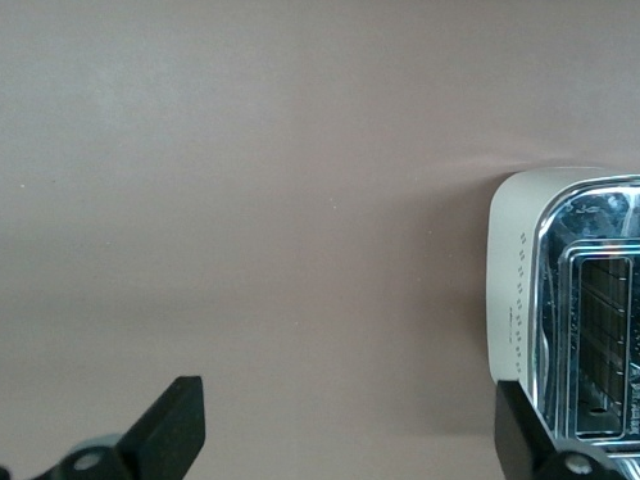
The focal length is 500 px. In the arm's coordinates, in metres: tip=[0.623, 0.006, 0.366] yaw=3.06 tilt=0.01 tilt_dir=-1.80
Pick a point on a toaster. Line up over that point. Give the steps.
Toaster: at (613, 312)
Where the gripper would land: (372, 231)
Offset right in the picture ~ 0.185 m
Offset up in the picture ~ -0.042 m
Picture right, in the arm's axes = (cos(yaw), sin(yaw)) = (cos(3.06), sin(3.06)) = (-0.997, 0.082)
Picture up, in the arm's axes = (-sin(yaw), cos(yaw)) = (-0.082, -0.997)
Move = offset right * picture right + offset up * picture up = 0.185 * (-0.997, 0.082) + (-0.042) * (-0.082, -0.997) = (-0.181, 0.057) m
Goal = tip + move = (0.623, 0.006) + (-0.181, 0.057) = (0.442, 0.063) m
Length of the move = sqrt((-0.181)**2 + 0.057**2) = 0.190 m
Lined up already (within 0.02 m)? 0.190 >= 0.02, so no
